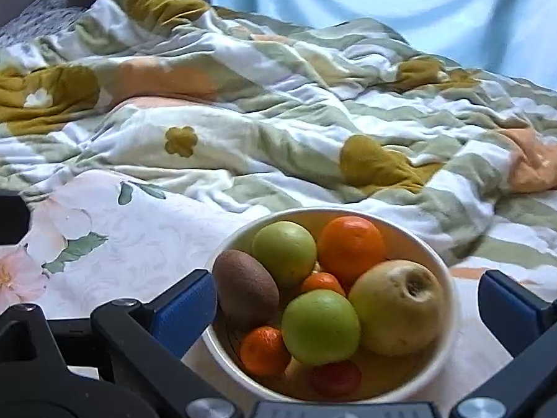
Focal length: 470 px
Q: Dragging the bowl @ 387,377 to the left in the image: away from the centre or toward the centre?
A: toward the centre
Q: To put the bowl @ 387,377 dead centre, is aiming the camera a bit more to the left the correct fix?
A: no
